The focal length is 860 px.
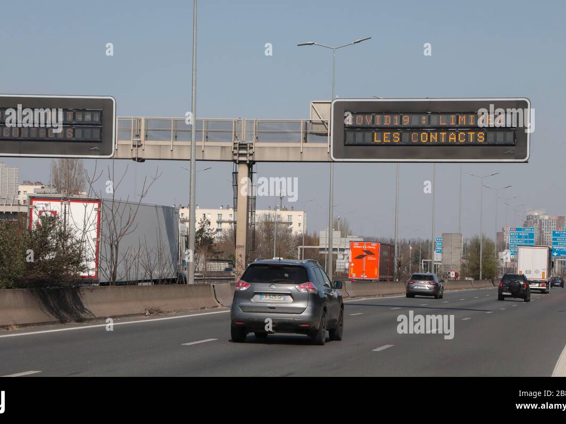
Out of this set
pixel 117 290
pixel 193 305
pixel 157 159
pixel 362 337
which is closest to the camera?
pixel 362 337

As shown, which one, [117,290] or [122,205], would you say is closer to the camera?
[117,290]

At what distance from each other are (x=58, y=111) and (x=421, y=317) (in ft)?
43.4

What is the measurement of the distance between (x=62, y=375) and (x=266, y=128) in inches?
1007

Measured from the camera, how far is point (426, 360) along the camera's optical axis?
46.9 feet

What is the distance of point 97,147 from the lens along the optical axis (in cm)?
2604

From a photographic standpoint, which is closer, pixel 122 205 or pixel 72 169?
pixel 122 205

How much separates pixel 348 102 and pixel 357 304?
39.5ft

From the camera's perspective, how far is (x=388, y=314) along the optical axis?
28.7 meters

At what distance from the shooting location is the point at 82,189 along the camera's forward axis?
7728 cm

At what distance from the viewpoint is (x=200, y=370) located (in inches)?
479

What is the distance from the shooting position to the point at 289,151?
118 feet

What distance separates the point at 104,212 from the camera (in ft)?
100

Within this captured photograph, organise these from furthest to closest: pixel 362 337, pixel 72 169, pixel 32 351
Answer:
pixel 72 169
pixel 362 337
pixel 32 351

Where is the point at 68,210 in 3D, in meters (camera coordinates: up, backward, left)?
(0.03, -26.94, 6.77)

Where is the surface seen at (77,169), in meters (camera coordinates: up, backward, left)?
(3.81, -76.65, 18.50)

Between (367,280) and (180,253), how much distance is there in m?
19.3

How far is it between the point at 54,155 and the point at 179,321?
722 cm

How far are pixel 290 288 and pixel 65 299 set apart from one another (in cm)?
691

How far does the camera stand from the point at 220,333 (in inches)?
742

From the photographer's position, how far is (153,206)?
3635 centimetres

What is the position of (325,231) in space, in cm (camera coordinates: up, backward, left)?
(-163, -7332, -360)

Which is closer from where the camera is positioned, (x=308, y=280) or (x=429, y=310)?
(x=308, y=280)
